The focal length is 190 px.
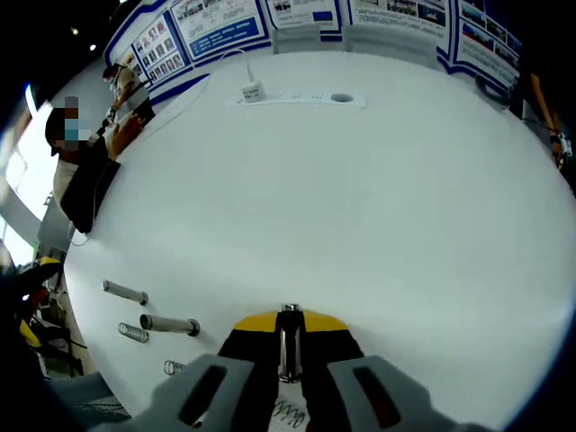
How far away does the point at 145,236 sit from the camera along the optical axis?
20.1cm

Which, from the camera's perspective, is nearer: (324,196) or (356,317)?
(356,317)

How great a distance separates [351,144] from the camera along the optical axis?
210mm

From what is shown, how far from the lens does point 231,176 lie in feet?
0.710

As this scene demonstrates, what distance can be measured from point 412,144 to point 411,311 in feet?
0.665

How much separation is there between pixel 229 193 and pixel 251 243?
0.072 meters

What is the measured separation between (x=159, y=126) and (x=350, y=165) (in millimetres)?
556

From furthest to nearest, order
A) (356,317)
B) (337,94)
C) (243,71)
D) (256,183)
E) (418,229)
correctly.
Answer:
(243,71) → (337,94) → (256,183) → (418,229) → (356,317)

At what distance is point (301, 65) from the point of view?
0.442 m

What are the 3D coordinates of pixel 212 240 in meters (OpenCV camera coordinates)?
(-0.078, 0.017, 0.176)

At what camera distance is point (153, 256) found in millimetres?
181

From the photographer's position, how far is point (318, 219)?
0.168 meters

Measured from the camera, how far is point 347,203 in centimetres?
17.0

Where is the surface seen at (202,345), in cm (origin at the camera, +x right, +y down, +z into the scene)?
(-7.7, 10.6, 12.7)

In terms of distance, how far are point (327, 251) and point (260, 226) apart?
2.58 inches

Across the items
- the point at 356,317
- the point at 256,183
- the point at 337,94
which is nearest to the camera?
the point at 356,317

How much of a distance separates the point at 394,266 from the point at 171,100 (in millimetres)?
3763

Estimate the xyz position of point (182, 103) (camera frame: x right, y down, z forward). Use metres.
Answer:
(-0.379, -0.417, 0.479)

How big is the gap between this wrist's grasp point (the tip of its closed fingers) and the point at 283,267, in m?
0.038

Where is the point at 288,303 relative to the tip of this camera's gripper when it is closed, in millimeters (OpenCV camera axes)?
(-6, 0, 10)

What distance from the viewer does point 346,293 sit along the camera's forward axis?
0.434 feet

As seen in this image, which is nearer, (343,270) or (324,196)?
(343,270)

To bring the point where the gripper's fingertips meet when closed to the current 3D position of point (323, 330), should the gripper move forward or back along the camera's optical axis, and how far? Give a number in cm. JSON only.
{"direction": "back", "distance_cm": 3.8}

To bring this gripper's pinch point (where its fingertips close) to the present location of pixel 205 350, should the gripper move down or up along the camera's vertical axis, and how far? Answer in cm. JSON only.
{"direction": "down", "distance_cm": 4.8}

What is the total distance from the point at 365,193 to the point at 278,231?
0.091 m

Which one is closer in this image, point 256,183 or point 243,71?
point 256,183

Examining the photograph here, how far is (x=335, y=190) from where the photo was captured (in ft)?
0.590
